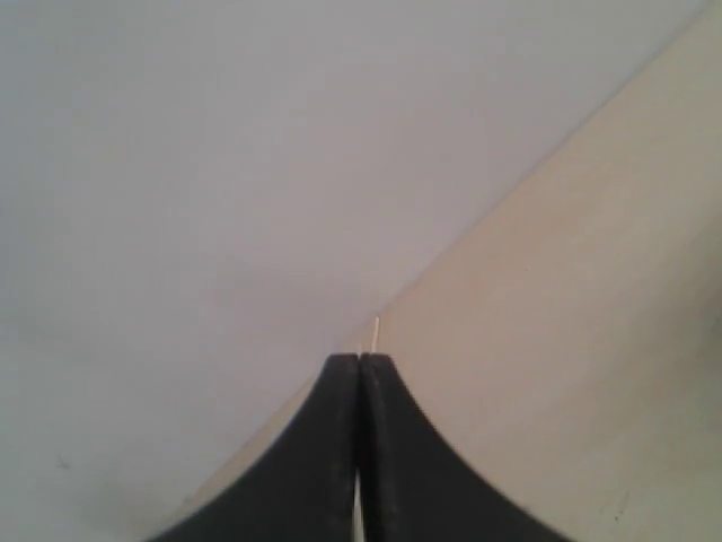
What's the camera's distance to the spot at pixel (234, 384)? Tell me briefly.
That's 84.5 centimeters.

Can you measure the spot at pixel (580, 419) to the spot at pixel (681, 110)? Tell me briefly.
I get 29.5 centimeters.

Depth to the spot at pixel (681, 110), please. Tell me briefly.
Roughly 48.8 centimeters from the viewpoint.

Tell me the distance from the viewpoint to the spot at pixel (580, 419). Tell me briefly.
Looks like 36.7 centimeters.

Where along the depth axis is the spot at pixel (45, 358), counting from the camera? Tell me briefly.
Somewhere near 83.5 centimeters.

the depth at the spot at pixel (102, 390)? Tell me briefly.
Estimated at 87.1 centimeters.

